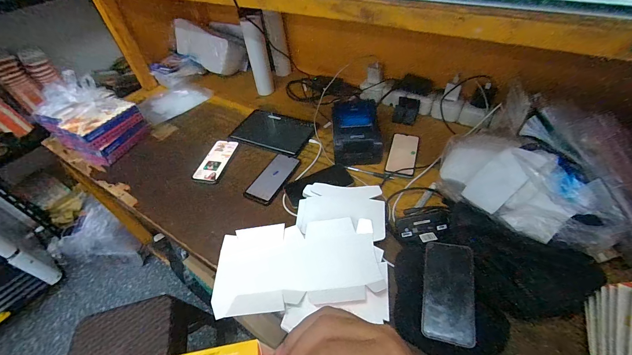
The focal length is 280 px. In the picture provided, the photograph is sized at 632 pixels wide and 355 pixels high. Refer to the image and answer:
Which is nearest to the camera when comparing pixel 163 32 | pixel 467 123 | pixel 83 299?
pixel 467 123

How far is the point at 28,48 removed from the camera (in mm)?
1238

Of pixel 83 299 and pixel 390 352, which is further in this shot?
pixel 83 299

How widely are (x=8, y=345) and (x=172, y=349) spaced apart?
3.322ft

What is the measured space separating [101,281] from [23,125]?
0.807 metres

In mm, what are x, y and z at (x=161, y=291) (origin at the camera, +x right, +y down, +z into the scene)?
(-750, 550, 1331)

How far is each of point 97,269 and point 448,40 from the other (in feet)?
5.805

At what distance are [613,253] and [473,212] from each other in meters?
0.236

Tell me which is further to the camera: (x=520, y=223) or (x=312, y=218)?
(x=312, y=218)

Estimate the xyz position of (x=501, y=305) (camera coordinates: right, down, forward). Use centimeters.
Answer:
(31.6, 21.8, 46.9)

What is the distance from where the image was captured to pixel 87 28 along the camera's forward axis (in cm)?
138.9

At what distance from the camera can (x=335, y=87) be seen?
94.9cm

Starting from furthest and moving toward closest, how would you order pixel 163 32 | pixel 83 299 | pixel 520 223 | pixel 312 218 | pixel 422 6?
pixel 83 299 > pixel 163 32 > pixel 312 218 > pixel 520 223 > pixel 422 6

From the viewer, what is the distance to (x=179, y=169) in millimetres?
759

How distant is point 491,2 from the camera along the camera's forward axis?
0.387 m

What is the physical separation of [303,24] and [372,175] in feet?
1.938

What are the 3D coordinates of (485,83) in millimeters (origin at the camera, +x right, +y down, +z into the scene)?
(440, -244, 712)

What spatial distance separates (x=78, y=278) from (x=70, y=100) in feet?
3.317

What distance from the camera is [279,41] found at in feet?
3.332

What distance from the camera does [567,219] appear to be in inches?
16.14

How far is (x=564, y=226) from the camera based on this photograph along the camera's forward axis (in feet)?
1.380

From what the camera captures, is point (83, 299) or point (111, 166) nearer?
point (111, 166)

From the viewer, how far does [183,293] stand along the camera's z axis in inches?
51.42
